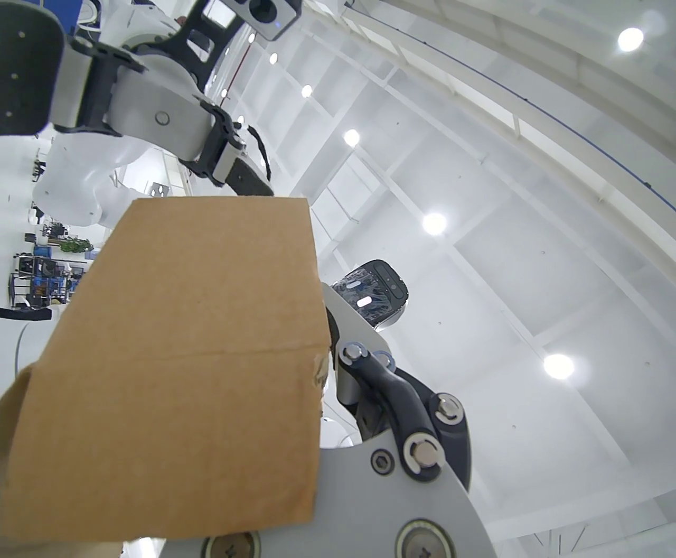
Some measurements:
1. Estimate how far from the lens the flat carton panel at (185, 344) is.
Roughly 6.0 centimetres.
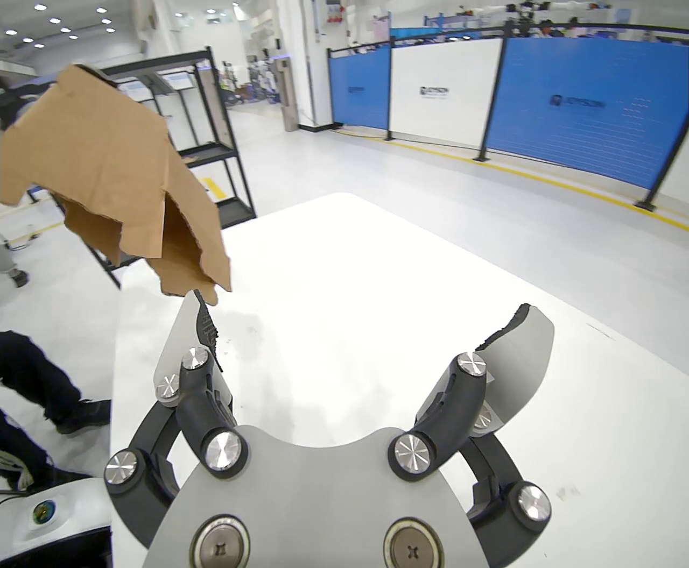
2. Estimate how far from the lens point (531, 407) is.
Roughly 25.9 centimetres.
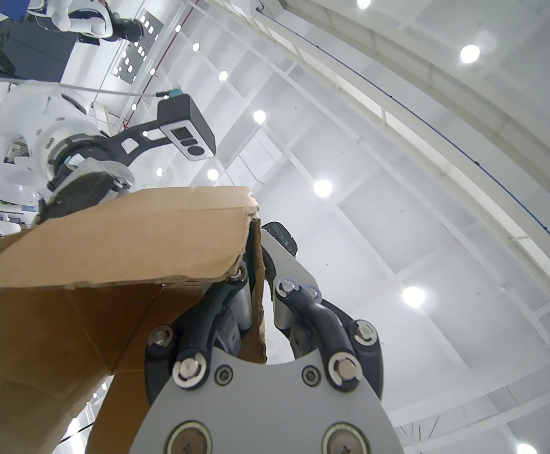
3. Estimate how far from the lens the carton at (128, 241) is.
Roughly 8.3 centimetres.
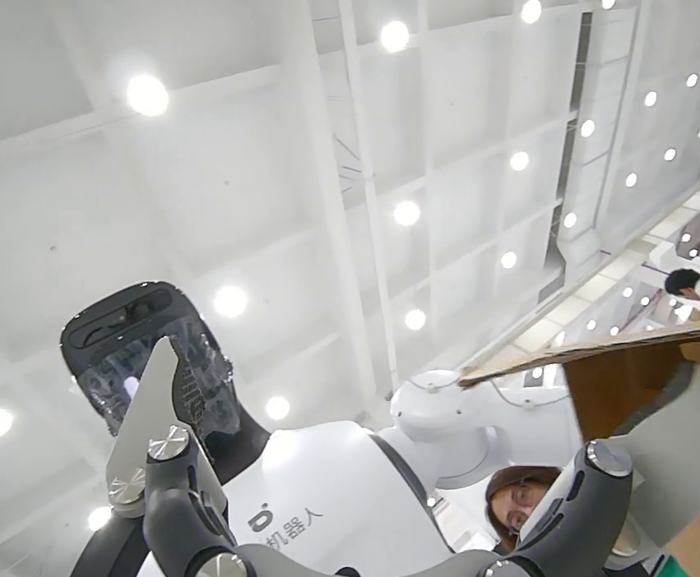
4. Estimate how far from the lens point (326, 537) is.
Roughly 28.9 centimetres.
